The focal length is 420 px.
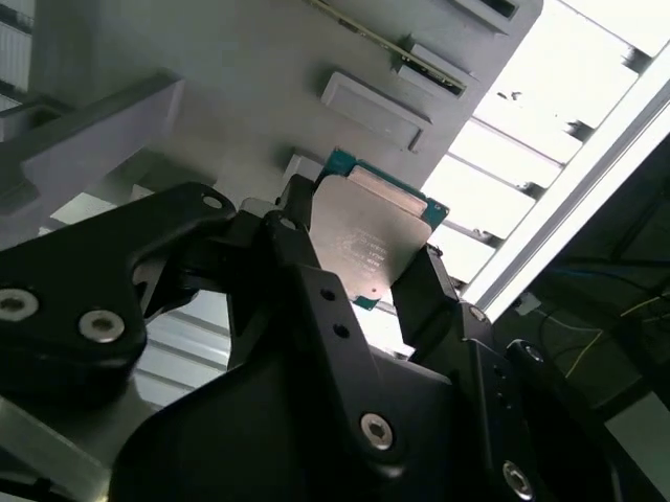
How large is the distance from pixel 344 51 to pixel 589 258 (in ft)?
3.963

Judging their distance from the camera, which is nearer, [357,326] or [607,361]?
[357,326]

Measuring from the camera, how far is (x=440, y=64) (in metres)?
0.186

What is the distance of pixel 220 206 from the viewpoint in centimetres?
10.5

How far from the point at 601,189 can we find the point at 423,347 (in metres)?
0.191

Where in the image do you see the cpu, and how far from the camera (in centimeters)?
[367,237], 14.2 centimeters

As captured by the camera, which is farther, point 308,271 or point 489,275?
point 489,275

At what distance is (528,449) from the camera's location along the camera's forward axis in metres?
0.074

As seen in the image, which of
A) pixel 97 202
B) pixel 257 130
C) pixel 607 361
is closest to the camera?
pixel 257 130

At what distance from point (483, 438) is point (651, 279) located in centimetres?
147.8

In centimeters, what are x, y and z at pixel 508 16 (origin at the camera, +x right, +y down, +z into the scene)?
(7.4, -9.9, 17.4)

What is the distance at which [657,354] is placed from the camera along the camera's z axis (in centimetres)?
140.3

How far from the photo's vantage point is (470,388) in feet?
0.279

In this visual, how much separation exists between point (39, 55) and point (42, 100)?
0.076ft

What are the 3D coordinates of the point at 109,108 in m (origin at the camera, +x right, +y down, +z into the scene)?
(-0.089, -0.056, 0.163)

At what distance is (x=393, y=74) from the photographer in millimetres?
209

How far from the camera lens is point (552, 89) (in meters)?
0.217

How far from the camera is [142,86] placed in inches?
7.65
